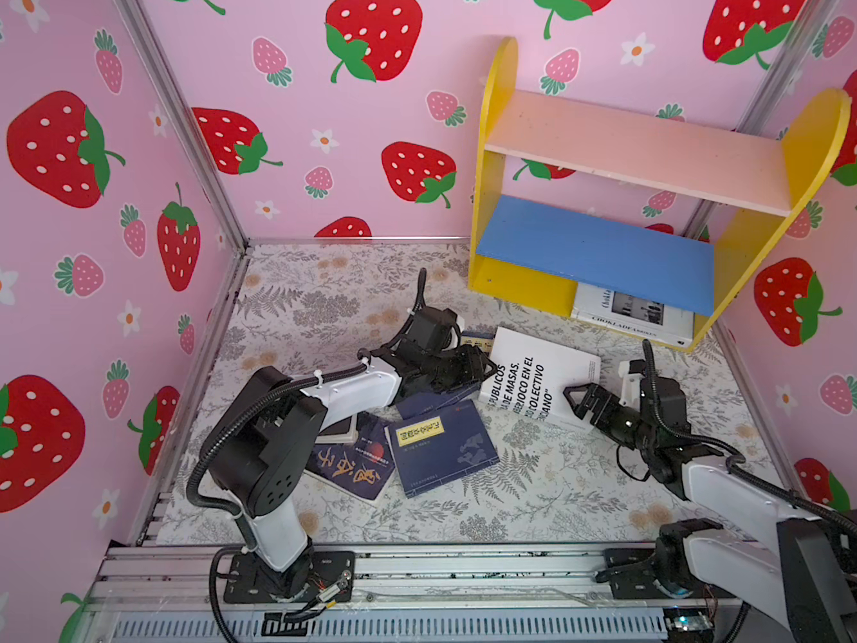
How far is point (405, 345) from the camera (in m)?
0.740
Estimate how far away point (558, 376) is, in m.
0.936
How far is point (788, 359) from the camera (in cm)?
91.4
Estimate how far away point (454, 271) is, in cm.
117.9
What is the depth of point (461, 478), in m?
0.855
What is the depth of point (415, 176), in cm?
113.7
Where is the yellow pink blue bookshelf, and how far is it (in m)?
(533, 250), 1.038 m
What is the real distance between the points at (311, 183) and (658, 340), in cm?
88.5
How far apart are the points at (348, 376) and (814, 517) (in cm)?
51.4
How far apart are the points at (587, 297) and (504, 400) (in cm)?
32.9
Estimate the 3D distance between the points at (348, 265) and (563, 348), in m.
0.568
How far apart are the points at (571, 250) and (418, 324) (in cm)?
46.3
